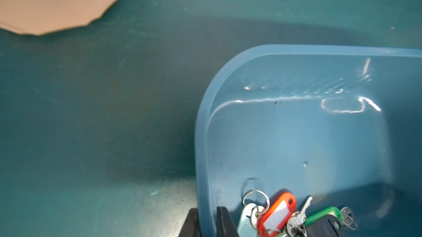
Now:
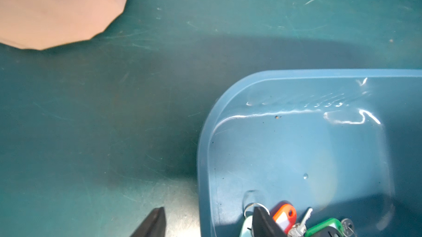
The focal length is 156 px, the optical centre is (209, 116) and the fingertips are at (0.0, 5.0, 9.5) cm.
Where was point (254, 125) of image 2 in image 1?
[253, 110]
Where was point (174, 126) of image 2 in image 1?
[171, 112]
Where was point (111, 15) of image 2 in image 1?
[108, 0]
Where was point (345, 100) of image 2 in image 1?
[344, 86]
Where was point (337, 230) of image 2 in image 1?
[337, 218]
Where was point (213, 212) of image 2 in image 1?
[211, 198]
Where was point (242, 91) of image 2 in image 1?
[239, 67]
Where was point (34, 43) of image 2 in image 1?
[31, 28]
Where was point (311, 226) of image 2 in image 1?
[311, 215]
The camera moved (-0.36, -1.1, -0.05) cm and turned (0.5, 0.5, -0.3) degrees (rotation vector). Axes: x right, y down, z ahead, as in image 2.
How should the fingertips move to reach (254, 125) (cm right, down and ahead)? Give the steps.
Match in image 1: (253, 110)
Lens distortion: small, but non-square pixels can throw off triangulation
Estimated depth: about 15.8 cm
Right of the camera = (x - centre x) * depth / focal length = (254 - 209) * 15.8 / 156 = 4.6 cm
Down from the camera = (y - centre y) * depth / focal length = (125 - 116) * 15.8 / 156 = 0.9 cm
From the fingertips = (right, down, depth) - fingertips = (4.6, 0.9, 15.8) - (0.0, 5.0, 9.5) = (4.6, -4.1, 6.3) cm
Would closing now pinch that exact spot? no
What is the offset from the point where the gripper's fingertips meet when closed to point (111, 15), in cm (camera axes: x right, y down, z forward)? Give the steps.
Match in image 1: (108, 0)
Lens distortion: small, but non-square pixels can throw off triangulation
Estimated depth: about 13.0 cm
Right of the camera: about -8.1 cm
Down from the camera: about -8.0 cm
From the fingertips = (right, down, depth) - fingertips = (-8.1, -8.0, 13.0) - (0.0, 5.0, 9.5) = (-8.1, -13.0, 3.5) cm
Would closing now pinch that exact spot? no
